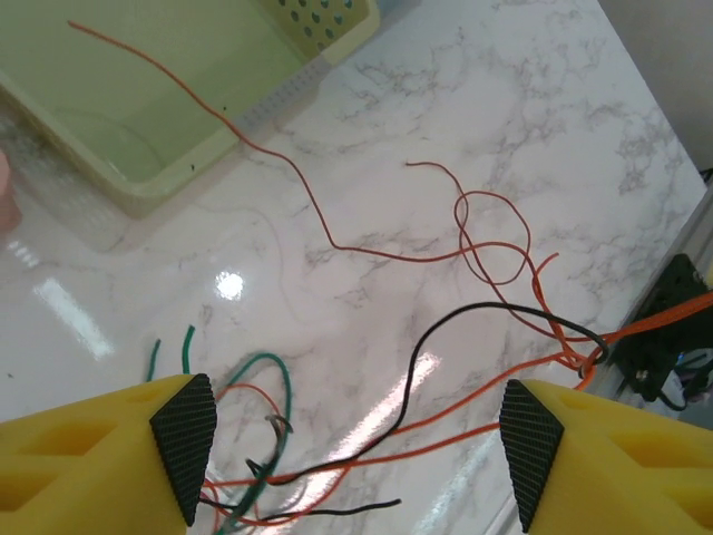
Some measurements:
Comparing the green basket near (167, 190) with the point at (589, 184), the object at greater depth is the point at (589, 184).
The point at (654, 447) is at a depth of 70 millimetres.
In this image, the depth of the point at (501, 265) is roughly 408 millimetres.
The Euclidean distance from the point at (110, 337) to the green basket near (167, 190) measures 109 millimetres.
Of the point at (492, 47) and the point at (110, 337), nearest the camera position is the point at (110, 337).
